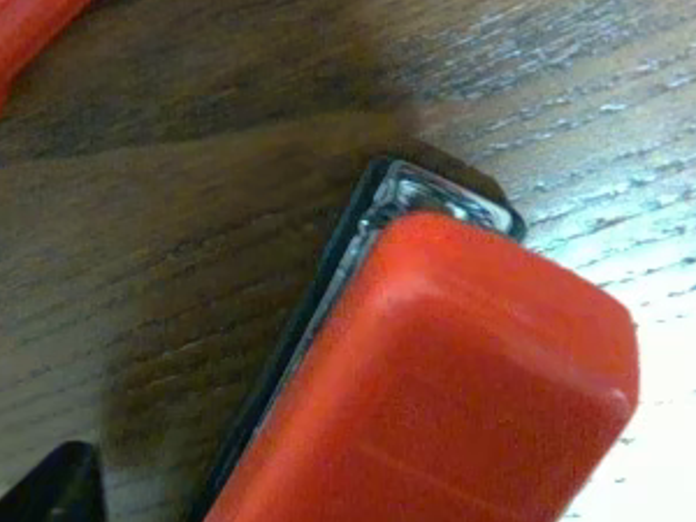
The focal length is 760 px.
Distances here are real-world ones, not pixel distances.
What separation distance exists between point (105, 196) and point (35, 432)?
0.036m

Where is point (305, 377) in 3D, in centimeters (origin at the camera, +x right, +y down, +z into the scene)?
(-0.4, 0.9, 6.1)

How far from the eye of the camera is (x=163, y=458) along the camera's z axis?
100 millimetres

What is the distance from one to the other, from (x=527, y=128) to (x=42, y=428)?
73 millimetres

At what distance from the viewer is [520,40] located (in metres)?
0.083

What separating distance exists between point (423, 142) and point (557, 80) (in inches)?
0.62

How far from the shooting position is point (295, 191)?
0.289ft

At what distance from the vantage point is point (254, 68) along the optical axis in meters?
0.084

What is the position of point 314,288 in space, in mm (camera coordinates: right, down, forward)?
(-4, 3, 91)

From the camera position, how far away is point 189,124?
86mm

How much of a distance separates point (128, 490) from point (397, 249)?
6.5 cm

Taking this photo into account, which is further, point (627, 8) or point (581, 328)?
point (627, 8)

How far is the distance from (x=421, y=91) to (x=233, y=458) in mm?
51

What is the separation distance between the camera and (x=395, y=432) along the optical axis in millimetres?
56

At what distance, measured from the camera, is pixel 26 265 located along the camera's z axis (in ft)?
0.299

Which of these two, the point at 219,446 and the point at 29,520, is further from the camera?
the point at 219,446

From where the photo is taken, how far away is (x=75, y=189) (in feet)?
0.289

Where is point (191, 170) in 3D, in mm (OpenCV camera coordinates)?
(-19, -11, 87)

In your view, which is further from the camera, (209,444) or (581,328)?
(209,444)

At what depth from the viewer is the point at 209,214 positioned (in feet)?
0.292

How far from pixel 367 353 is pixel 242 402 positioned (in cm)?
4.5
